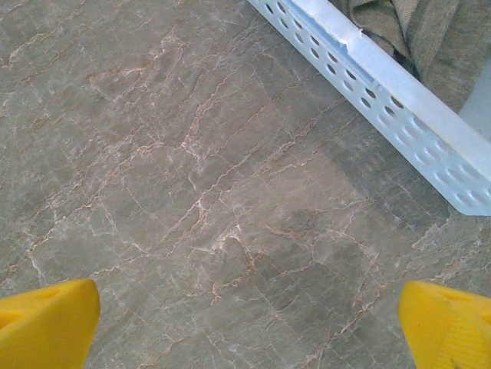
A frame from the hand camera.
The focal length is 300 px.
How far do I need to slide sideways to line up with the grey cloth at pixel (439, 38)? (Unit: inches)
4.3 in to the right
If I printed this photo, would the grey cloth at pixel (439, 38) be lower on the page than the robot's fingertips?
no
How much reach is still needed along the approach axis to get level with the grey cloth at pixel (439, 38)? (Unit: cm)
12.1 cm
